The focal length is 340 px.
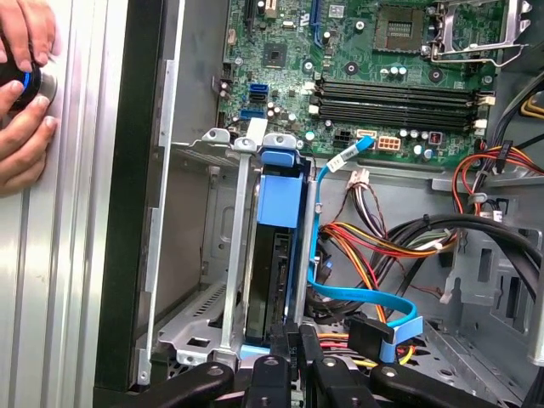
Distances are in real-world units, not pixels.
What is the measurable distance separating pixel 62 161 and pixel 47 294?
146 mm

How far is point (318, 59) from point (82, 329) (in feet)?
1.217

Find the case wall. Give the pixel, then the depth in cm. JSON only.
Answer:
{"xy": [144, 170], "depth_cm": 16.7}

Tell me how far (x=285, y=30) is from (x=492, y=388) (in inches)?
12.72

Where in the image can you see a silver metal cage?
(230,254)

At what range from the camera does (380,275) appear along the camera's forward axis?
263 millimetres

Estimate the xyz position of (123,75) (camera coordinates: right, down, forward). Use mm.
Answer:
(-74, -67, 166)

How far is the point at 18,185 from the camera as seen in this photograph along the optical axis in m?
0.351

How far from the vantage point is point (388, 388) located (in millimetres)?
100

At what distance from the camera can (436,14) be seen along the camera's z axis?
29.1 centimetres

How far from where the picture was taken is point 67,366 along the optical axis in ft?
1.201

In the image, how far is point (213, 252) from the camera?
0.338 metres

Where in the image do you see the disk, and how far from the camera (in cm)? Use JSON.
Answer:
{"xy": [272, 254], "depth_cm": 18.1}

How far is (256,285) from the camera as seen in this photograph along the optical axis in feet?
0.601

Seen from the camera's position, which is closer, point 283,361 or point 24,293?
point 283,361

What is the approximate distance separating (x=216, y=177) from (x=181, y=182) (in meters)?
0.082

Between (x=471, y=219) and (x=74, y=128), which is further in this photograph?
(x=74, y=128)

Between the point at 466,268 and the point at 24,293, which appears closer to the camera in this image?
the point at 466,268

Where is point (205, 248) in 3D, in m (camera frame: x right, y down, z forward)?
(-0.067, 0.040, 0.337)

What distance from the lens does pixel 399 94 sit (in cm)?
29.4
